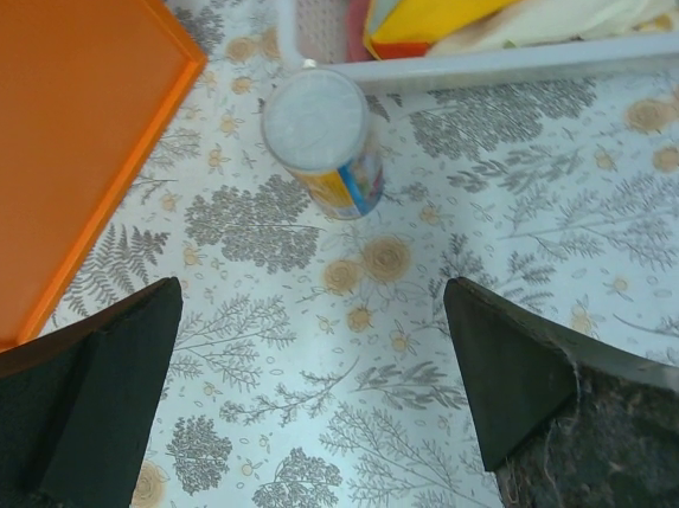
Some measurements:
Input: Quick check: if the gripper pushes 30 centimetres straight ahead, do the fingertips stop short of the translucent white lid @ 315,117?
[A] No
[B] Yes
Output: [A] No
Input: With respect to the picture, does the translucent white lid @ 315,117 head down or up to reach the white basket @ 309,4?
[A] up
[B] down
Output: [A] up
